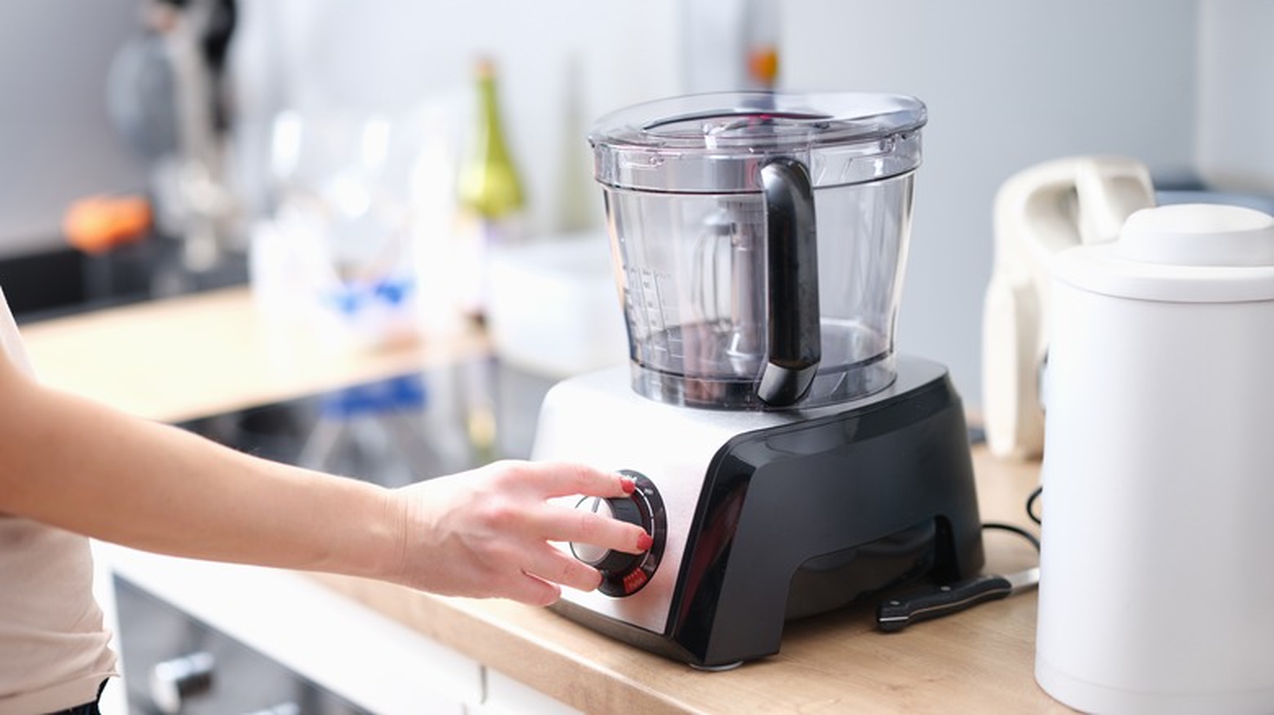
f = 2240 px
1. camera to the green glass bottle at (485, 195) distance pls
2.36 m
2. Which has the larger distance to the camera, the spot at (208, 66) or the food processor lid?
The spot at (208, 66)
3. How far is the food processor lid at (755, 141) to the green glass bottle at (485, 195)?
1.09 m
